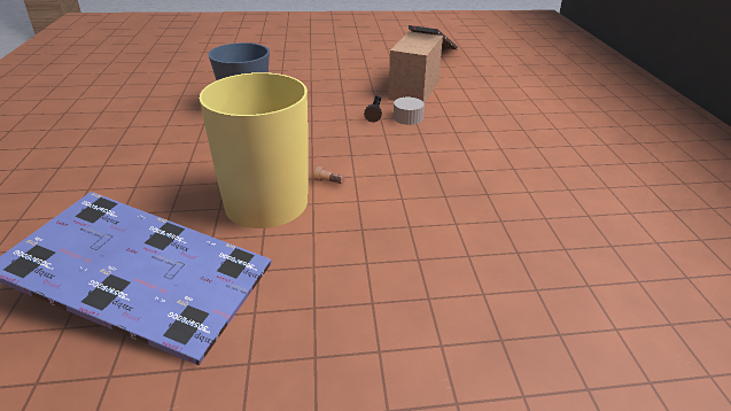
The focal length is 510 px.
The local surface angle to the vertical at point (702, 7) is 0°.
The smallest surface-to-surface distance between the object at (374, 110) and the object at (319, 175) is 14 centimeters.
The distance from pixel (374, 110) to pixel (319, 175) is 16 centimeters.
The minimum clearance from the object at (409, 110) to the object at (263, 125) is 19 centimeters.
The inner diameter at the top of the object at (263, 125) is 9 centimeters.
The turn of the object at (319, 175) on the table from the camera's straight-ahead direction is 66°.
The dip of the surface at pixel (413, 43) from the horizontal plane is 0°.
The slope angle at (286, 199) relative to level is 87°.
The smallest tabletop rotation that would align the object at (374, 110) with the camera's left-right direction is 81°.
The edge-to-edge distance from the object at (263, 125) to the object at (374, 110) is 17 centimeters.
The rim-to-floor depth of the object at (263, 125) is 12 centimeters.
